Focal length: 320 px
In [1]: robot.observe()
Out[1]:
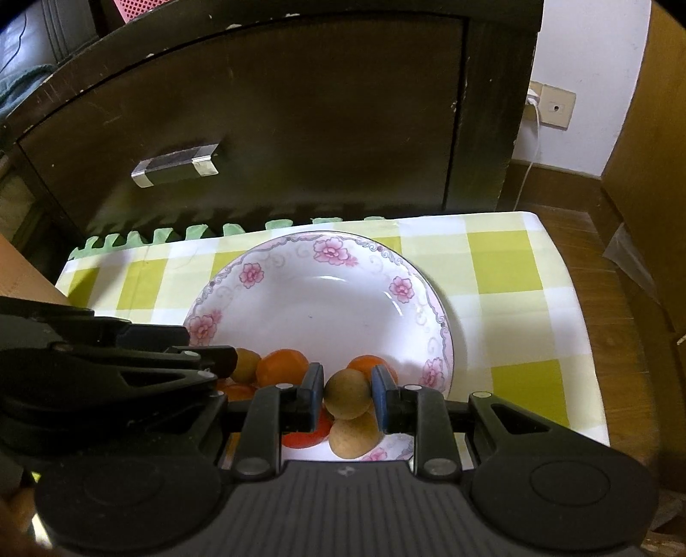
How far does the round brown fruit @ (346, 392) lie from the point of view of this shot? 13.5 cm
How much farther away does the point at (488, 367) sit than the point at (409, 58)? 4.6 cm
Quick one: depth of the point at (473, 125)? 18.7 cm
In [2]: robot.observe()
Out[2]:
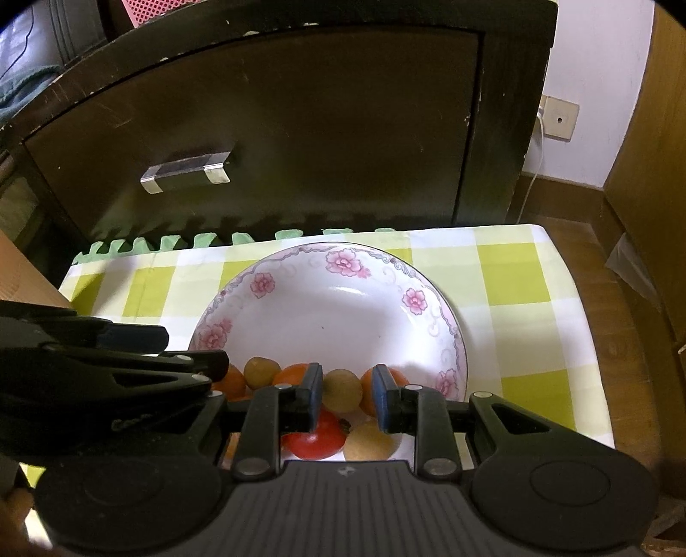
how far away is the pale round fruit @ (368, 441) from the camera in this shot 16.1 cm
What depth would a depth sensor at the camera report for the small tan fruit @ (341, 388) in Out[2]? 17.0 cm
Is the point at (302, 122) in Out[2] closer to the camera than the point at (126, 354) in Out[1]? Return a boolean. False
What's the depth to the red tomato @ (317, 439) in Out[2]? 16.6 cm
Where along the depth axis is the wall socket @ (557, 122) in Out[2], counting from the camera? 47.1 cm
